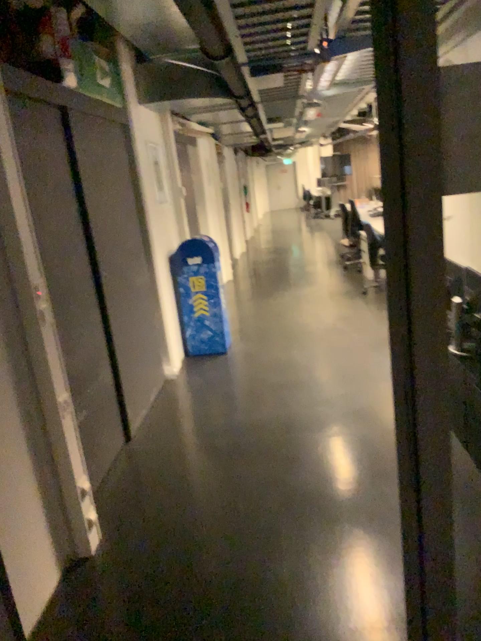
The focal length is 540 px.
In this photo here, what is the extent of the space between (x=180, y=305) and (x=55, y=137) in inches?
90.8

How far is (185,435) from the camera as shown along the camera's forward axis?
134 inches

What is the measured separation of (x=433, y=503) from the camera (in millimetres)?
1046

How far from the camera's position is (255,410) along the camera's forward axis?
3.62m

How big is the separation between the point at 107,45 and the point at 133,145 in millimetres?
696

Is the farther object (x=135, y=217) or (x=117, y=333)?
(x=135, y=217)

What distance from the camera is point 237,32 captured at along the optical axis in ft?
7.91

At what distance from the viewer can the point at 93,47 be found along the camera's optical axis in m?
3.31

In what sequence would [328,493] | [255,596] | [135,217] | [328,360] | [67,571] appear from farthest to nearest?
[328,360] → [135,217] → [328,493] → [67,571] → [255,596]

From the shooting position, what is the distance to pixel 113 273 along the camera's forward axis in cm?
337

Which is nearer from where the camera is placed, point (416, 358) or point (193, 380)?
point (416, 358)

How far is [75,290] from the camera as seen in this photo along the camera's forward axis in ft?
9.38

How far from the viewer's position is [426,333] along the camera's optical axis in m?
0.96

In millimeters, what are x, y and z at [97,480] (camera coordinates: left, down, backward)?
(749, 885, -2834)

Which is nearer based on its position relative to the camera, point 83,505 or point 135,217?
point 83,505

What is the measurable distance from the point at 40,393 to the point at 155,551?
2.80 ft

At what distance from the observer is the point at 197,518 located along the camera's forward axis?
252 centimetres

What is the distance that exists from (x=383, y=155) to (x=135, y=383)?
2888 millimetres

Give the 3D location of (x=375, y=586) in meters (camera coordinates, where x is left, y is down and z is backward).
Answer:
(-0.51, 1.01, -1.99)

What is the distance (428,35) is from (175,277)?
409 cm

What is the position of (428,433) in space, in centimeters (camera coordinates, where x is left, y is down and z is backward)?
(-35, 22, -100)

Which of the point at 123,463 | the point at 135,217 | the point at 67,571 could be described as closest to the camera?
the point at 67,571

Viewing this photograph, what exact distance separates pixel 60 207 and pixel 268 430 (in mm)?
1771
